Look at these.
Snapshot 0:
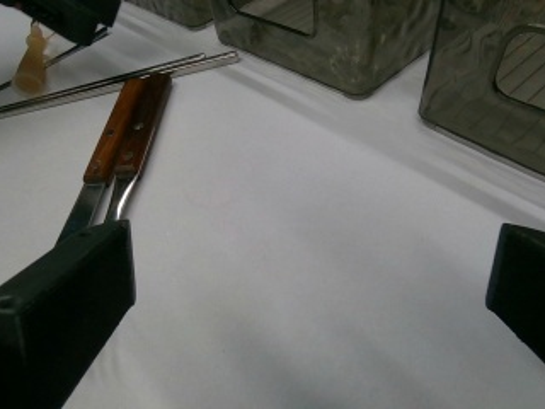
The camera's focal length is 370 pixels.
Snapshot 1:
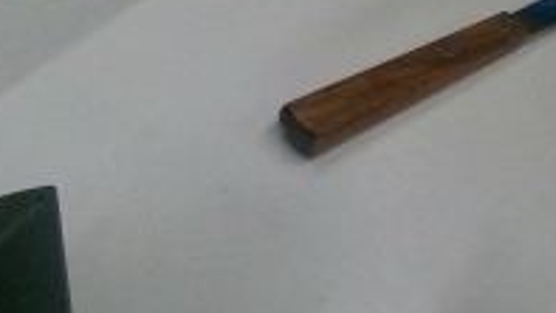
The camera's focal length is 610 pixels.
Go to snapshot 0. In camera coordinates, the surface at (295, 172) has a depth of 19.4 centimetres.
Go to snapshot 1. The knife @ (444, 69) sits 19.7 centimetres from the camera.
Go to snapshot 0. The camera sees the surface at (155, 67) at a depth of 28.7 centimetres.
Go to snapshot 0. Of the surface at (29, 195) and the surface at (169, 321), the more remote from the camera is the surface at (29, 195).
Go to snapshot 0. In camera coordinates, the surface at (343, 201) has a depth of 17.7 centimetres.
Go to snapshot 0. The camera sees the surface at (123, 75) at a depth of 28.1 centimetres.
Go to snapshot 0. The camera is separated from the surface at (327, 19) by 20.4 centimetres.
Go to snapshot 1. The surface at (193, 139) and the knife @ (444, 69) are 8.4 centimetres apart.
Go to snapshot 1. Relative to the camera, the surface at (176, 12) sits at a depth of 21.5 centimetres.
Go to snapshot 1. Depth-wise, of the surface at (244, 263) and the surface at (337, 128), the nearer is the surface at (244, 263).
